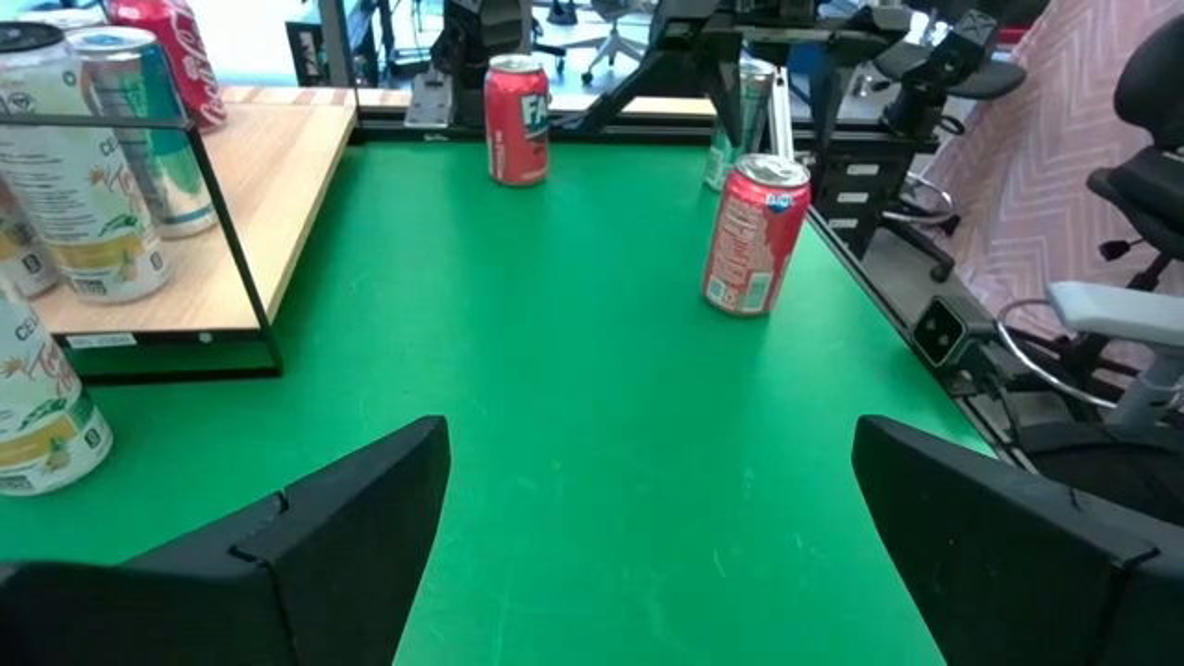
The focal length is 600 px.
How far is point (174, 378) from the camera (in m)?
0.407
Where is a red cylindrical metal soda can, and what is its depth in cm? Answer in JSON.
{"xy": [766, 185], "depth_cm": 43.9}
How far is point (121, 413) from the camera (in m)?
0.382
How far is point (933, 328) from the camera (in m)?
0.469
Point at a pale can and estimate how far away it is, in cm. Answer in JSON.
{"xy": [67, 176], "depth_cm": 33.2}
